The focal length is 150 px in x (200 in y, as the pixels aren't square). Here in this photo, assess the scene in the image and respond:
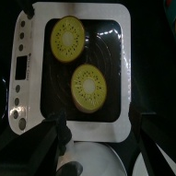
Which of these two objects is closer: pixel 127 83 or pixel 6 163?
pixel 6 163

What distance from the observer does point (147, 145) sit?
0.378 ft

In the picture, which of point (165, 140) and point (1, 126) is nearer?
point (165, 140)

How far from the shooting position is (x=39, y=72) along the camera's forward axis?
218 mm

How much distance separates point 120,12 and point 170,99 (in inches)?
5.27

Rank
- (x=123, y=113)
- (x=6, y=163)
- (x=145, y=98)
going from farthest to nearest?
1. (x=145, y=98)
2. (x=123, y=113)
3. (x=6, y=163)

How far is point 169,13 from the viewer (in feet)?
0.74

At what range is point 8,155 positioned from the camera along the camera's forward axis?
0.07 meters

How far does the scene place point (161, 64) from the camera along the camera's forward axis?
9.56 inches

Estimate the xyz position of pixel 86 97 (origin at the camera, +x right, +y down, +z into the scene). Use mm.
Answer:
(-2, 8, 174)

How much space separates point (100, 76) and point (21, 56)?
130mm

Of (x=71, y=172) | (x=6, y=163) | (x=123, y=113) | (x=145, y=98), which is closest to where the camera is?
(x=6, y=163)

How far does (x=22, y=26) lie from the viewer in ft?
0.78

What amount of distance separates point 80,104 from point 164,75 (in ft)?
0.51

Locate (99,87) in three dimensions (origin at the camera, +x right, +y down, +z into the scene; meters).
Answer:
(0.014, -0.001, 0.178)

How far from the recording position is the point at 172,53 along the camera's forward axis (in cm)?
24.6

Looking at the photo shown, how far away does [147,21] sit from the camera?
256 millimetres

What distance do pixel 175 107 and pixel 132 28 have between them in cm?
12.4

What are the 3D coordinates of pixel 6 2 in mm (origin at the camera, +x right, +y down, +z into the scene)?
(-150, -119, 273)

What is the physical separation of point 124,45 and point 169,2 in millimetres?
83

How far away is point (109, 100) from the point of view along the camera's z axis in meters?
0.21

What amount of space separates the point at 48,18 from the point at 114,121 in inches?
6.14

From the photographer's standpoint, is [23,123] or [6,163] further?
[23,123]
